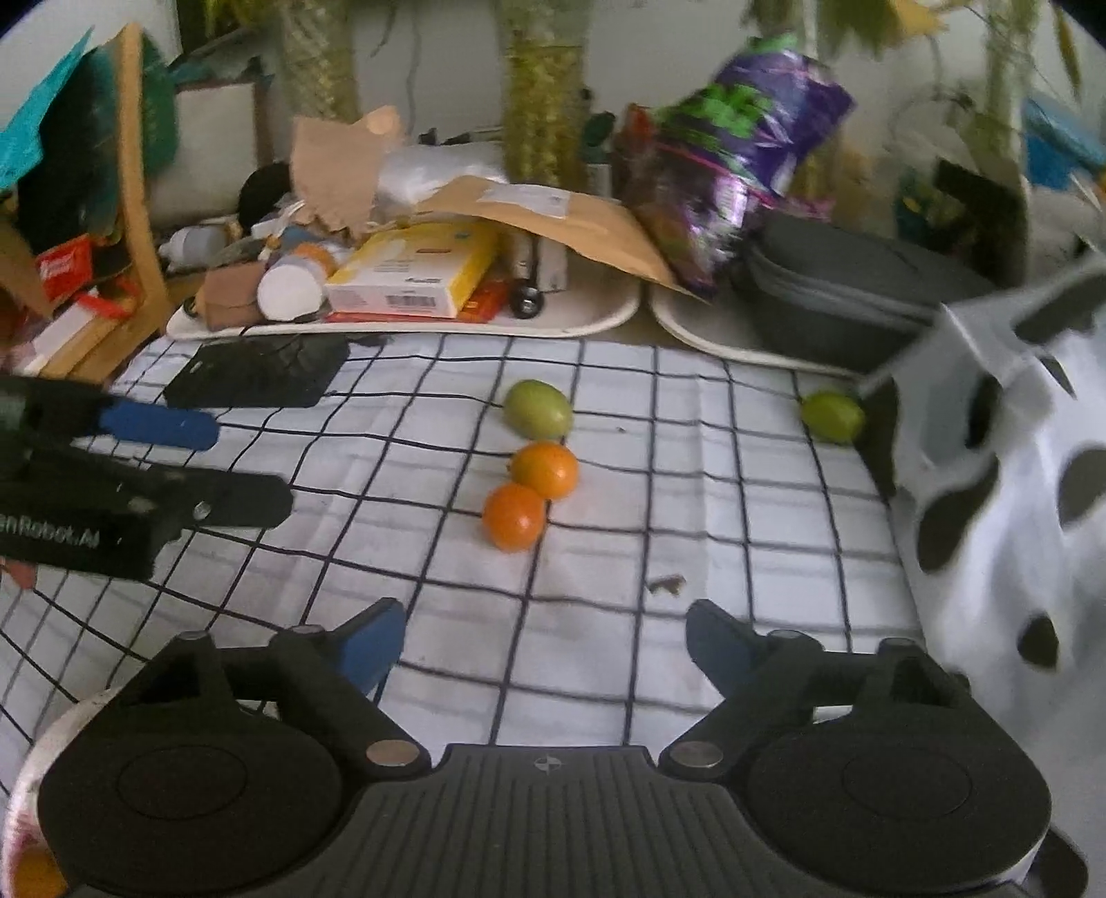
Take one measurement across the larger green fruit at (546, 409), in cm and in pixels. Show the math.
Physical size: about 3.6 cm
Edges: (504, 409), (572, 409)
Size in pixels = 572 - 504 = 68 px
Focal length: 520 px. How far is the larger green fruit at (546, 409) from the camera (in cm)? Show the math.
Depth = focal length * physical size / size in pixels = 520 * 3.6 / 68 = 27.5 cm
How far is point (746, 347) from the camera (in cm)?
30.9
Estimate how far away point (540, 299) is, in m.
0.351
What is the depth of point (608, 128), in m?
0.611
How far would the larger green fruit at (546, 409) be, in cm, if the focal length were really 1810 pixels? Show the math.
Depth = focal length * physical size / size in pixels = 1810 * 3.6 / 68 = 95.8 cm
